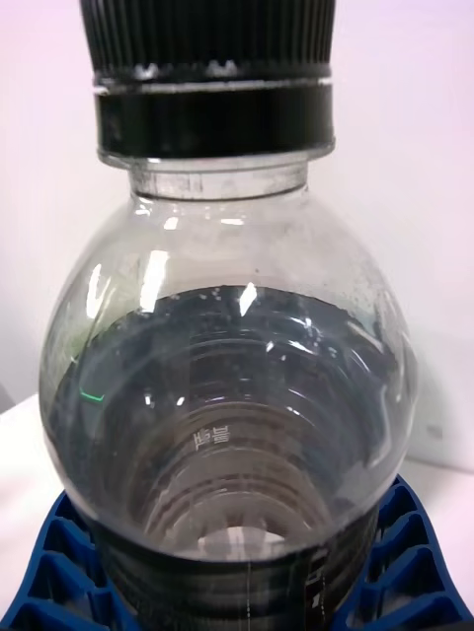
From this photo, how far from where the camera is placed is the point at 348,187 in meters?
0.403

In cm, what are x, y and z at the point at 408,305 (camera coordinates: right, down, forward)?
(18.8, -1.4, 41.5)

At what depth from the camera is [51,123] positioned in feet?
2.103

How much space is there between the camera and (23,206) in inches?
31.62

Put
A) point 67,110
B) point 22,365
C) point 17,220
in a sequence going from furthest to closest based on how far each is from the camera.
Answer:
point 22,365, point 17,220, point 67,110

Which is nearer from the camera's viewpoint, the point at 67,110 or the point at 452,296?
the point at 452,296

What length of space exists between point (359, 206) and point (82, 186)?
47.9cm

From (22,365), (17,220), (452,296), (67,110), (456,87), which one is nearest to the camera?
(456,87)

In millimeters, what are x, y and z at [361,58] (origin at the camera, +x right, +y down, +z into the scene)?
(117, -237, 349)

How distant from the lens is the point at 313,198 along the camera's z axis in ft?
1.403

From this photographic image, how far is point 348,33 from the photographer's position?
13.65 inches

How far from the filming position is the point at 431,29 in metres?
0.313

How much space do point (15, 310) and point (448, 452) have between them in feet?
3.465

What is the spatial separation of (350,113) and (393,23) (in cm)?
7.4

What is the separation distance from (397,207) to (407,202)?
0.034 ft

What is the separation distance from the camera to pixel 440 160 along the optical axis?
13.63 inches

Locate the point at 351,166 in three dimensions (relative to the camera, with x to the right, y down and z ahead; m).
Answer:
(0.120, -0.155, 0.392)

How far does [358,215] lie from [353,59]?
0.143 meters

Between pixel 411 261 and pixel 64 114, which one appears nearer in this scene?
pixel 411 261

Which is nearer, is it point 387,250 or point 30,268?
point 387,250

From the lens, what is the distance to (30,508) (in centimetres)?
61.6

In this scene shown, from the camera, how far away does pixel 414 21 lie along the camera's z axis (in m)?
0.318

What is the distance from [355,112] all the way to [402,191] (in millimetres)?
89
